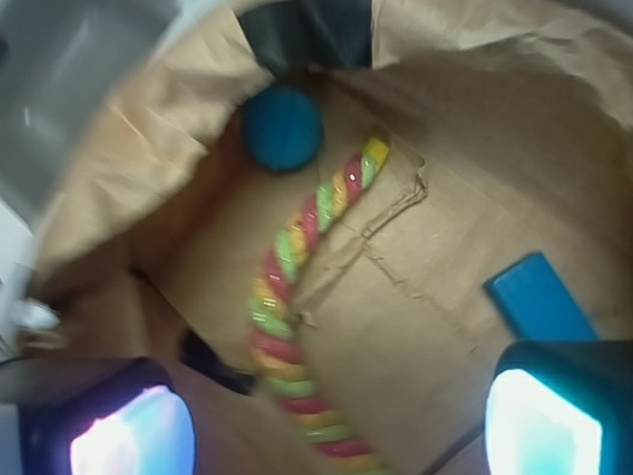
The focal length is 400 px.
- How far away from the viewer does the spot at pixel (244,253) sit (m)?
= 0.221
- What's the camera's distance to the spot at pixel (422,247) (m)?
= 0.208
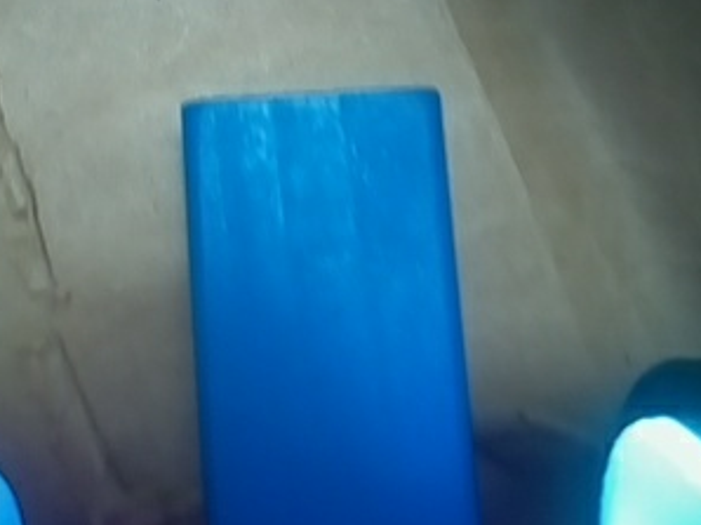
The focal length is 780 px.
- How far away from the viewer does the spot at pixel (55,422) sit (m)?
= 0.099
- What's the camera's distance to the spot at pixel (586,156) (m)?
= 0.107
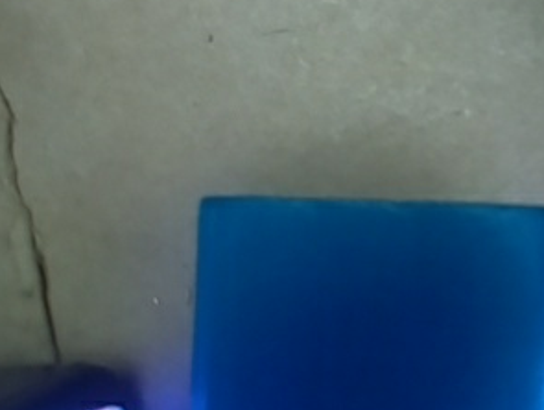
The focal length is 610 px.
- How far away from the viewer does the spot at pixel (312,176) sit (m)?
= 0.065
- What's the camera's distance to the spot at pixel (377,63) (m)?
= 0.063
